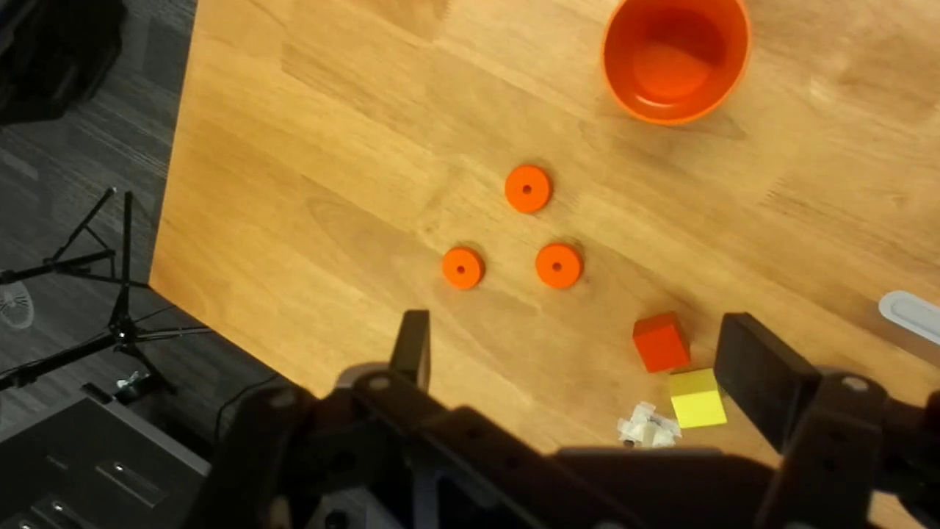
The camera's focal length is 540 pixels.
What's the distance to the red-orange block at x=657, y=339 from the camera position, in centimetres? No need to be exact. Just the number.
40

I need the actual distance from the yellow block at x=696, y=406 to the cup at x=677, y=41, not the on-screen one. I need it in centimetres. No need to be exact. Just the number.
26

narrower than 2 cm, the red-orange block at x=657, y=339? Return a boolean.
false

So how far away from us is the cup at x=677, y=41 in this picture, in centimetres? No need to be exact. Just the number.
35

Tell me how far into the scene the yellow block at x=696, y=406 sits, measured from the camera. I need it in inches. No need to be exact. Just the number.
16

